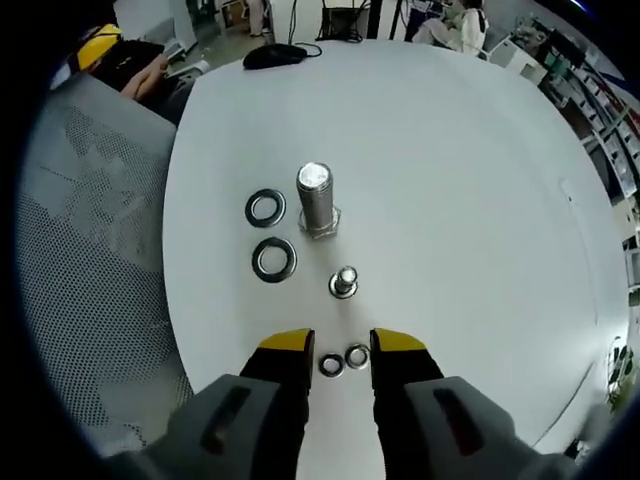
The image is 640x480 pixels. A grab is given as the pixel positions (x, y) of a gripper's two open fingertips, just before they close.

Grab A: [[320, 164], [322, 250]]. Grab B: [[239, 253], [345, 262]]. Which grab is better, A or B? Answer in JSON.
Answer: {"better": "A", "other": "misses"}

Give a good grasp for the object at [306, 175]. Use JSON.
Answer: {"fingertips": [[283, 218], [350, 190]]}

